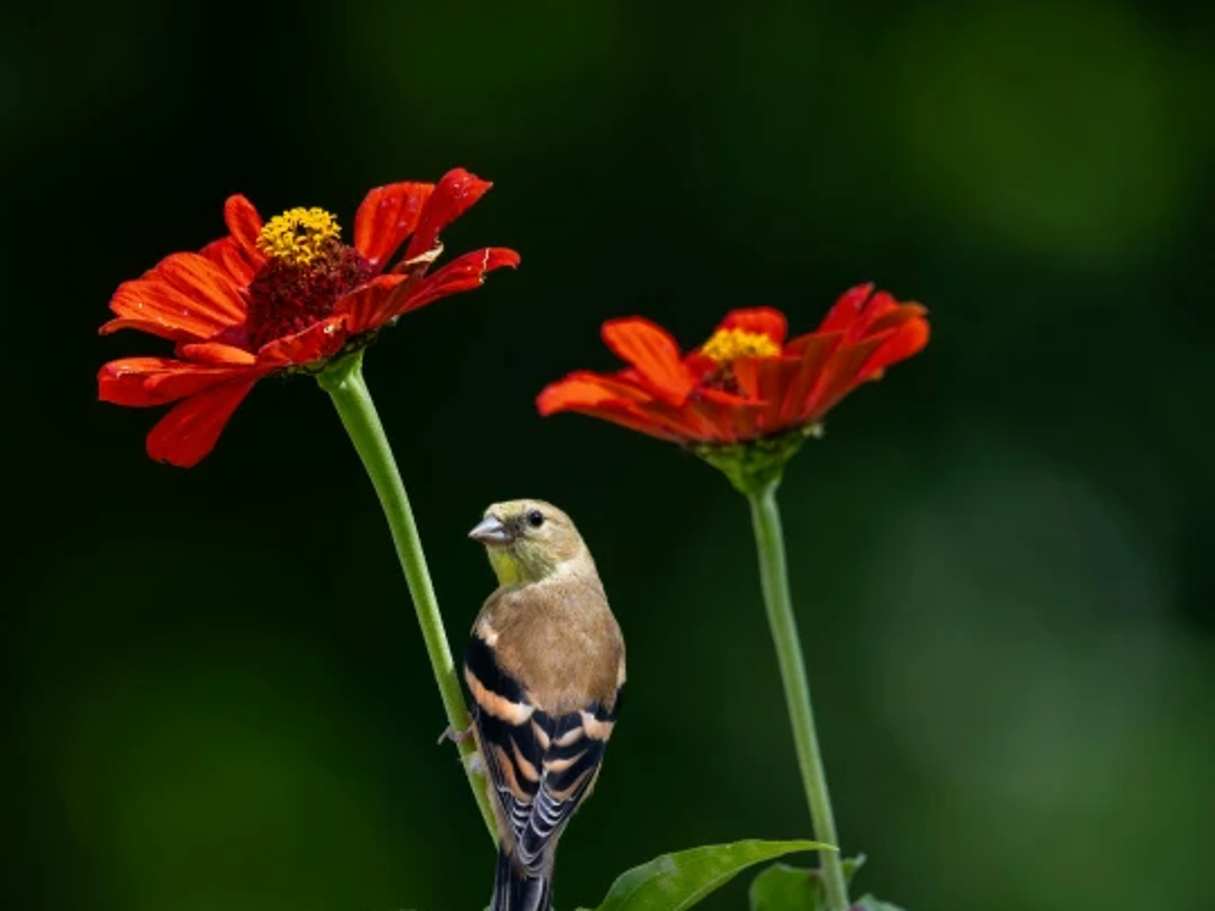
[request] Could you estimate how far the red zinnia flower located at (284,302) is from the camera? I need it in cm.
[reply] 79.7 centimetres
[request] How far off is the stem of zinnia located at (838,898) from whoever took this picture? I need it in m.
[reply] 0.876 metres
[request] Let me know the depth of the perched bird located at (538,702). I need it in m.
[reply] 0.843 metres
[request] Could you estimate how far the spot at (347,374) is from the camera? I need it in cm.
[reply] 77.5 centimetres
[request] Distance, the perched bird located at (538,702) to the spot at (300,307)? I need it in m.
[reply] 0.118 metres
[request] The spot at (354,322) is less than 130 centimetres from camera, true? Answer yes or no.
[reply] yes
